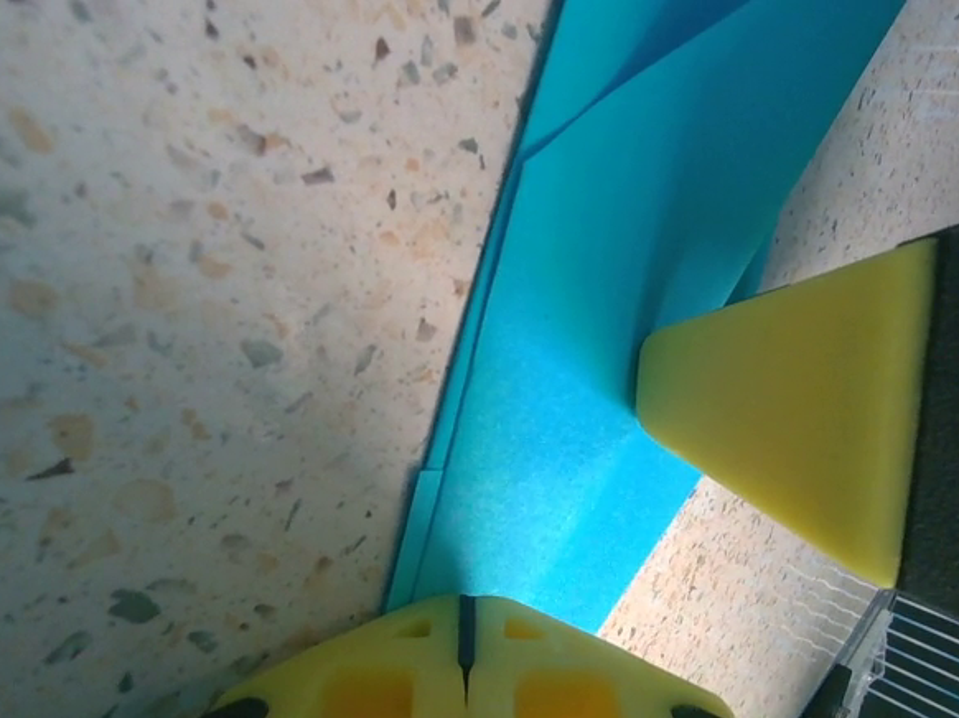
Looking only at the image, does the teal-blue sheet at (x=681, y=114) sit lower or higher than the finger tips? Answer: higher
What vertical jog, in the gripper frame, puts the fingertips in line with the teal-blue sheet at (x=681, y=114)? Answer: up 67 mm
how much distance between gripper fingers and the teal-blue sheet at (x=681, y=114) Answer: 84 mm
